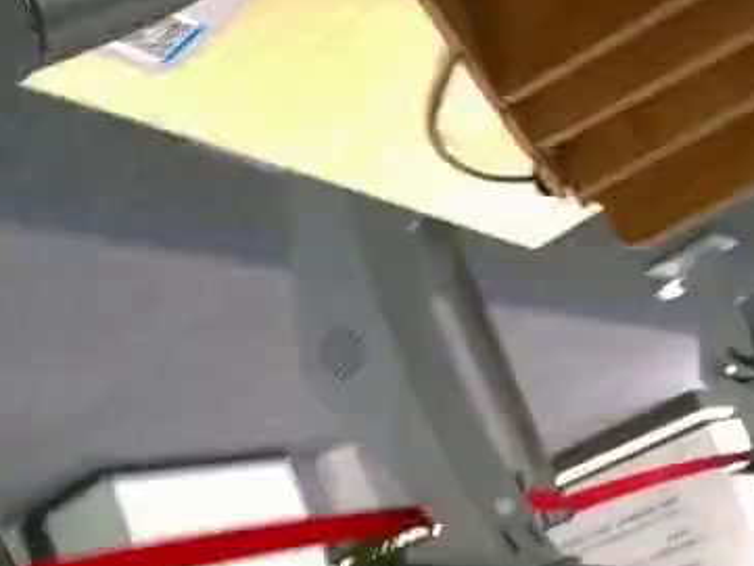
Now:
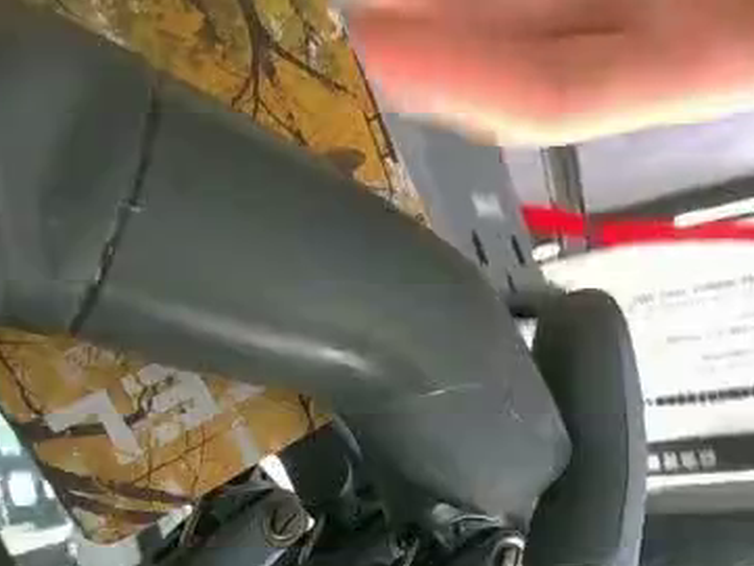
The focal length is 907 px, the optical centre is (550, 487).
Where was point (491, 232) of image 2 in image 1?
[515, 525]
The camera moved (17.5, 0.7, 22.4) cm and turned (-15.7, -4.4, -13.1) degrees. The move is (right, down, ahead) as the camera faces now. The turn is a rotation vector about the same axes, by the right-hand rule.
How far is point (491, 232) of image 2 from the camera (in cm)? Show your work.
In image 1: (515, 525)
Lens distortion: small
Corrected for the turn = (515, 525) rotated by (15.7, 4.4, 13.1) degrees = (606, 274)
Parallax in x = 606 − 491 = 115 px
Pixels from centre = 606 − 550 = 56 px
Depth = (focal length × move right − pixels from centre × move ahead) / parallax = (907 × 17.5 − 56 × 22.4) / 115 = (15872.5 − 1254.4) / 115 = 14618.1 / 115 = 127.1 cm
